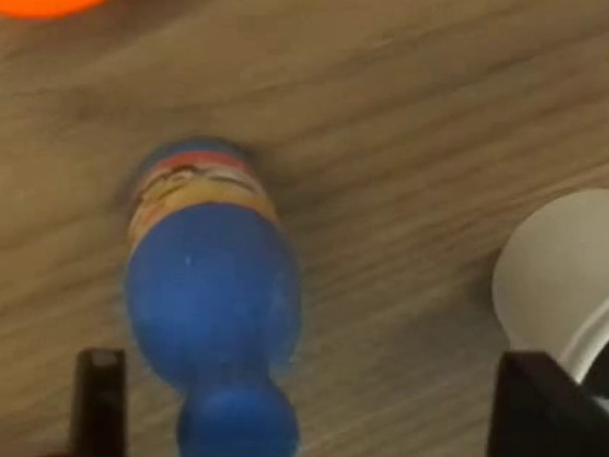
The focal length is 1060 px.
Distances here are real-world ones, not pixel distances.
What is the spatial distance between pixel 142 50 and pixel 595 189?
11.0 centimetres

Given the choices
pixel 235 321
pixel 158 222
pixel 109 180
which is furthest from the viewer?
pixel 109 180

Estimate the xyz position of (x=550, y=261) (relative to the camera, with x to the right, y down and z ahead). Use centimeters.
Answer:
(5.1, 0.7, 23.8)

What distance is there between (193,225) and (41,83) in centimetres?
6.9

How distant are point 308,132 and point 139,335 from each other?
3.24 inches

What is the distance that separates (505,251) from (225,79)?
0.078 m

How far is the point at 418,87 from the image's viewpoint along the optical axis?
0.813 ft

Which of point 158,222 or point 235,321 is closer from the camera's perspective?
point 235,321

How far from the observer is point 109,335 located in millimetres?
258

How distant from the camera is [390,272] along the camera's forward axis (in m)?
0.263

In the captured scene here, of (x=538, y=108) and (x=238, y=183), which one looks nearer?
(x=238, y=183)

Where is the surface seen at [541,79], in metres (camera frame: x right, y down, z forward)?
(0.052, -0.033, 0.252)

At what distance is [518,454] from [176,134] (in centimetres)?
11.4

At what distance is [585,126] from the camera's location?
0.257m

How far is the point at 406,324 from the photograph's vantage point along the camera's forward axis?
26.8 cm

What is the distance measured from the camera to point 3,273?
248 millimetres

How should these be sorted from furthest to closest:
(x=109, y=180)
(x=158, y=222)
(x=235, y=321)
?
(x=109, y=180), (x=158, y=222), (x=235, y=321)

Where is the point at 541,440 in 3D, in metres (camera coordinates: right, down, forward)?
(0.032, 0.030, 0.155)

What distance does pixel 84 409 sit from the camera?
13.8 cm

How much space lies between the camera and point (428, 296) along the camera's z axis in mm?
266

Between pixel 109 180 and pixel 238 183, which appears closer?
pixel 238 183

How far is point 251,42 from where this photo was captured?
23.9 centimetres

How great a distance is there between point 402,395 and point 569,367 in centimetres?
7.5
